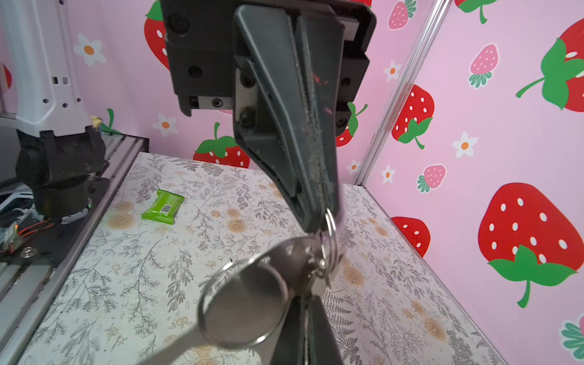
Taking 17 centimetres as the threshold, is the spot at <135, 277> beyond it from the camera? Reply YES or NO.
YES
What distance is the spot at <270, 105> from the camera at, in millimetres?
90 millimetres
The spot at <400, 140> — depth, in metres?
0.804 metres
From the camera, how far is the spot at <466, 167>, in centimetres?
58.9 centimetres
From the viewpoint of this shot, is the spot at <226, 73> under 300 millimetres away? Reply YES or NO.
YES
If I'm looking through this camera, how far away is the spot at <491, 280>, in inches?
20.0 inches
